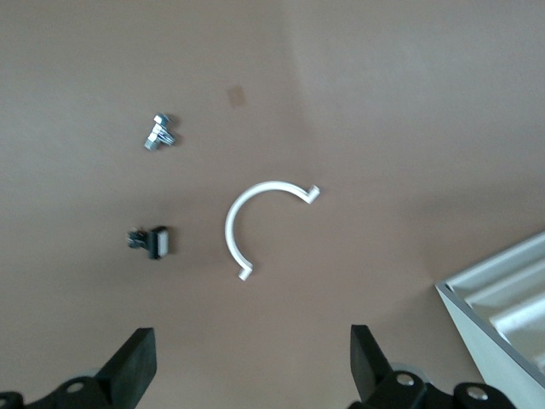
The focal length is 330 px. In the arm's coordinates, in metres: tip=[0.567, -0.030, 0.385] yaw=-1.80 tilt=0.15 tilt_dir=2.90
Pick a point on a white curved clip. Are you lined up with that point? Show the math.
White curved clip: pixel (273, 185)
Spot straight below the gripper: (269, 190)
Gap right in the image ≈ 0.007 m
Gap up in the image ≈ 0.008 m
Image right, in the arm's axes = (cos(yaw), sin(yaw)) = (cos(-1.80), sin(-1.80)) = (-0.227, -0.974)
Image up, in the arm's axes = (-sin(yaw), cos(yaw)) = (0.974, -0.227)
Move = gap right · image right + gap up · image up = 0.007 · (-0.227, -0.974) + 0.008 · (0.974, -0.227) = (0.006, -0.009) m
Target = tip + move = (0.567, -0.030) + (0.006, -0.009) = (0.573, -0.039) m
Distance to move = √(0.006² + (-0.009)²) = 0.011 m
Lined up (within 0.02 m)? 0.011 < 0.02, so yes
